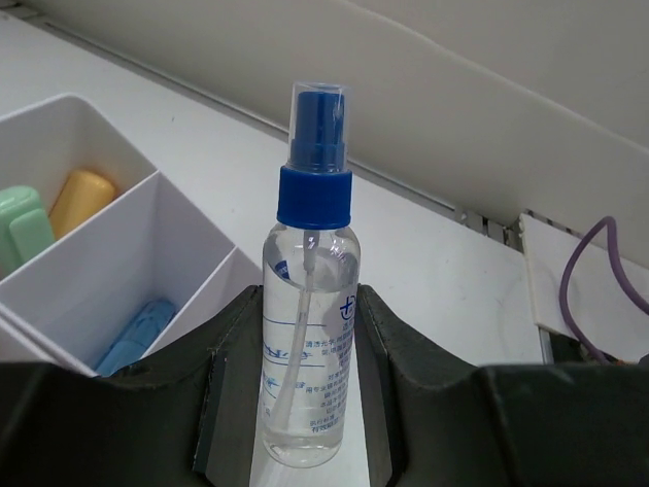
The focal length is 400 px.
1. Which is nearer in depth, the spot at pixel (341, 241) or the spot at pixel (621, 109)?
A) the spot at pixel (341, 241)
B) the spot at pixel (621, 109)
A) the spot at pixel (341, 241)
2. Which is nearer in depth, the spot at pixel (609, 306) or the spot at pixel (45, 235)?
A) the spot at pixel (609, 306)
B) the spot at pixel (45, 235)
B) the spot at pixel (45, 235)
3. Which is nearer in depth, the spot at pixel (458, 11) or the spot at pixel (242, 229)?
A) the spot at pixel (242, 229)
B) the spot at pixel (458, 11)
A) the spot at pixel (242, 229)
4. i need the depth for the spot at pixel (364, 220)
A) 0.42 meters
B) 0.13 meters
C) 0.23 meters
A) 0.42 meters
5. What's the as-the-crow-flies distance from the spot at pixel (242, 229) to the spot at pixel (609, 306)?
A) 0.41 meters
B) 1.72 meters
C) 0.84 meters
A) 0.41 meters
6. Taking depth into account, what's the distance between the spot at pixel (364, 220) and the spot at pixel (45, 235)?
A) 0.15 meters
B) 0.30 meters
B) 0.30 meters
